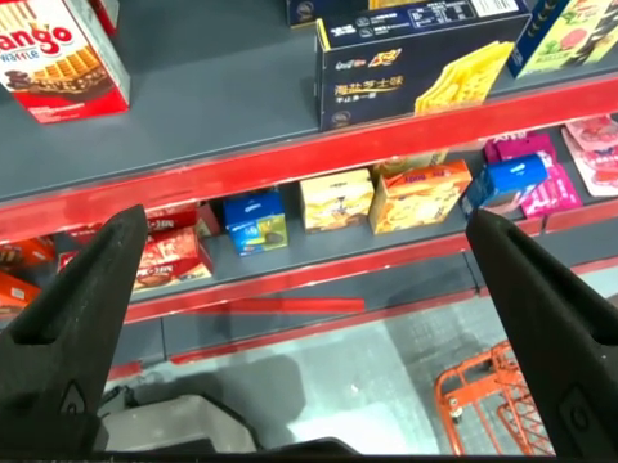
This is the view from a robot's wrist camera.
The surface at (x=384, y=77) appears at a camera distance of 341 millimeters.
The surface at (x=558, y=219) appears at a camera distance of 822 millimeters.
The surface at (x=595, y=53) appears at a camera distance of 407 millimeters.
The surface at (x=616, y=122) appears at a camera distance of 852 millimeters.
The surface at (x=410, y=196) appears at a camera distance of 672 millimeters.
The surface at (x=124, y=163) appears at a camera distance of 380 millimeters.
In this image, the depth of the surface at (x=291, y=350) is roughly 1188 millimeters.
